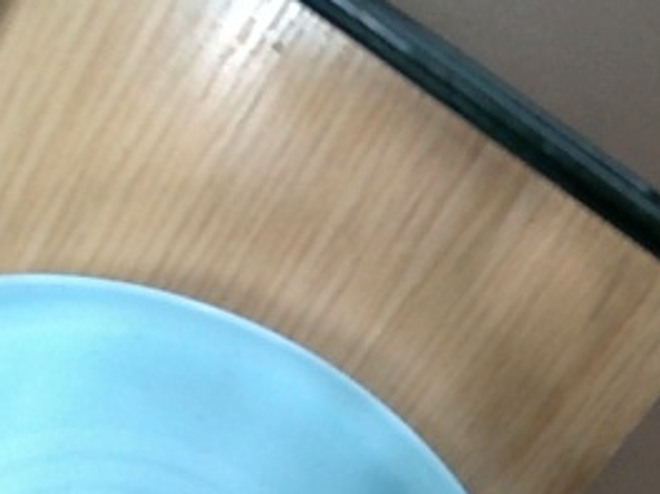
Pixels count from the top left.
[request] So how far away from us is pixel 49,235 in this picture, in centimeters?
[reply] Looks like 19.5 cm.
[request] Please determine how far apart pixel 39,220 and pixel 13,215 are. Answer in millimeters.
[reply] Straight line: 5 mm.
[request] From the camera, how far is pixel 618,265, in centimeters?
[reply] Roughly 18.3 cm.
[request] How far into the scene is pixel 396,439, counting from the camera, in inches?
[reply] Roughly 7.3 in.
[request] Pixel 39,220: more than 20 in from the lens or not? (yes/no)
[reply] No
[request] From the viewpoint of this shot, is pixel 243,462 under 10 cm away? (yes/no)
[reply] No
